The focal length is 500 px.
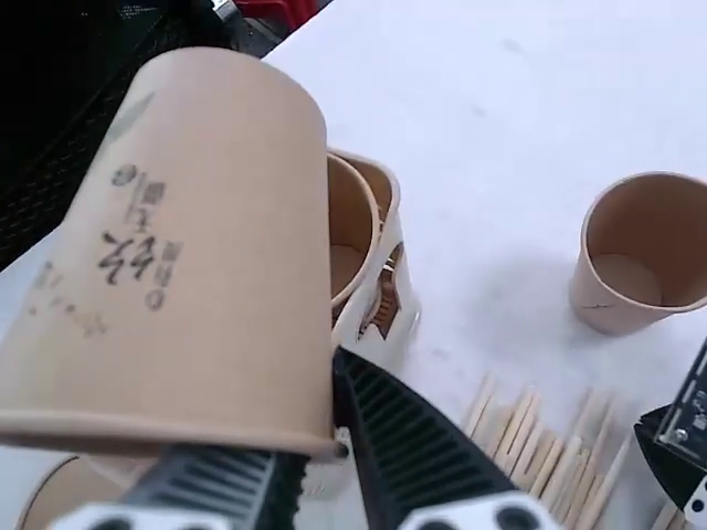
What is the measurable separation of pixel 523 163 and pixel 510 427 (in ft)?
0.55

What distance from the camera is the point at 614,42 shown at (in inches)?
13.57

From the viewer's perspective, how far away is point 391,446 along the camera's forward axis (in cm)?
12.2

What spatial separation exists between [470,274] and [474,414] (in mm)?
85

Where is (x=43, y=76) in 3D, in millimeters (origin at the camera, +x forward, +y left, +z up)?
(465, 276, 168)

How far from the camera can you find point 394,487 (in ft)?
0.36

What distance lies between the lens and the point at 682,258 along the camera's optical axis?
266 mm

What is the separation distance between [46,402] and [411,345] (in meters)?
0.23

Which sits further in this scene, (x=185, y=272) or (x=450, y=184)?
(x=450, y=184)

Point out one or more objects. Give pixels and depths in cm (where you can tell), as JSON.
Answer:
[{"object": "white basket", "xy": [394, 301]}, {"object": "paper cup", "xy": [189, 244], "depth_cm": 12.9}]

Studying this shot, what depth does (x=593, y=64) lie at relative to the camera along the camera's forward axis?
13.49 inches

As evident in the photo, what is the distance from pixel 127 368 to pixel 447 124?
0.29m

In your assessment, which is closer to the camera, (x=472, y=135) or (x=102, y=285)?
(x=102, y=285)

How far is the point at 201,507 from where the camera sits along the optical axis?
0.337ft

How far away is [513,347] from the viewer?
0.999 ft

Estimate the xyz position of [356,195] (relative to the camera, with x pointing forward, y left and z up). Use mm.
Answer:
(222, -6, 28)

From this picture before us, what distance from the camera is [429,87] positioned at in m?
0.36

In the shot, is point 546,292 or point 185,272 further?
point 546,292
